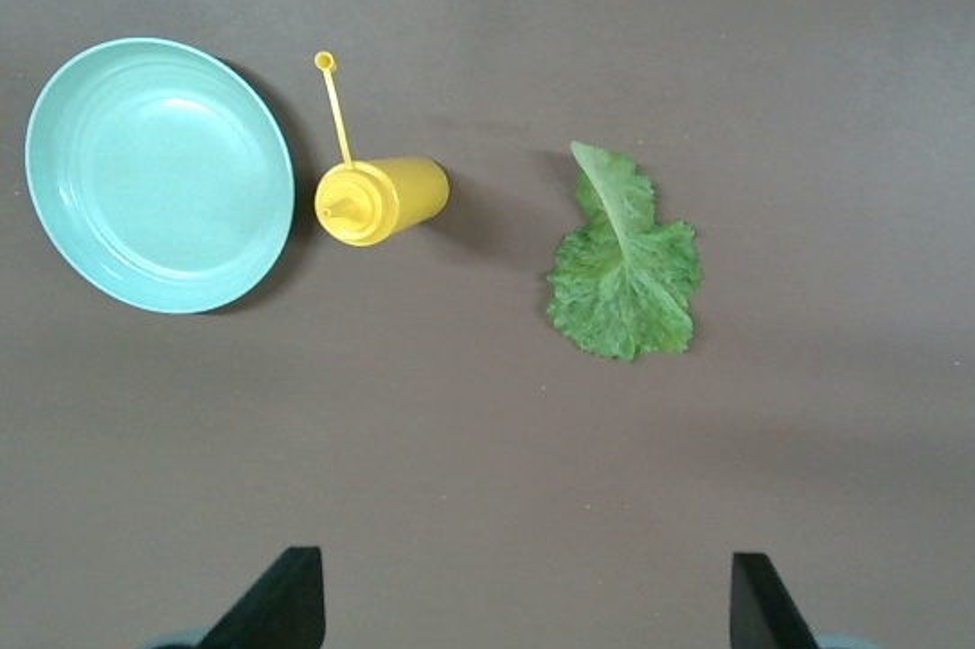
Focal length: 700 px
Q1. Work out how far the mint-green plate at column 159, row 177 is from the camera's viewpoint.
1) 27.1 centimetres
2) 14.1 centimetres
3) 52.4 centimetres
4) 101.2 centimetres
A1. 3

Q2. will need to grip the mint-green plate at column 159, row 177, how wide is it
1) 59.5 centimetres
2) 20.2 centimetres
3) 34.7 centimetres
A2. 2

